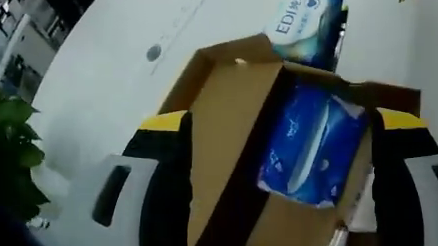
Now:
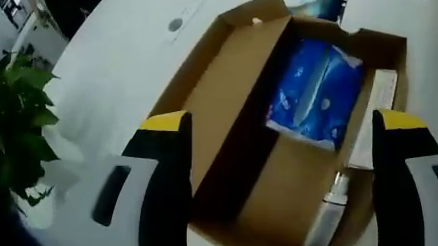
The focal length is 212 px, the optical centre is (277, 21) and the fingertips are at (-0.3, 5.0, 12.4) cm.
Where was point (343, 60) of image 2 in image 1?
[344, 112]
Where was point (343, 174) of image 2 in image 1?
[342, 228]
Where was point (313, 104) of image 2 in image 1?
[310, 168]
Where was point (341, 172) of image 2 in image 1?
[340, 227]
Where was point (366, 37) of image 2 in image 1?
[371, 87]
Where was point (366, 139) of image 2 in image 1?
[370, 204]
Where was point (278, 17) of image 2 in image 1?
[267, 62]
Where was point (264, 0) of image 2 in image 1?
[250, 42]
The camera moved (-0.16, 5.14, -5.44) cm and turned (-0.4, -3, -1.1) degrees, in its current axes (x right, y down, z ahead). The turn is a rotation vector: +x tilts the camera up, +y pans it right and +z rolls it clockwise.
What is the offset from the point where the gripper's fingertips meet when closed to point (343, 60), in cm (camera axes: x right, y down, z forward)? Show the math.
Same point in image 1: (344, 112)
Lens distortion: too large to triangulate
Depth by eye ~ 26.2 cm
Right of the camera ~ 8.5 cm
Down from the camera ~ 5.0 cm
From the fingertips = (right, down, depth) - fingertips = (8.5, 5.0, 26.2) - (-0.3, 5.0, 12.4) = (8.8, 0.0, 13.8) cm
Between the fingers? no
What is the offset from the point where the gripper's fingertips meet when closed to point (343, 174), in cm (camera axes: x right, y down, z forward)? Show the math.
Same point in image 1: (342, 228)
Lens distortion: too large to triangulate
Depth by eye ~ 19.1 cm
Right of the camera ~ 7.7 cm
Down from the camera ~ 17.8 cm
From the fingertips = (right, down, depth) - fingertips = (7.7, 17.8, 19.1) - (-0.3, 5.0, 12.4) = (8.0, 12.8, 6.7) cm
Between the fingers? no
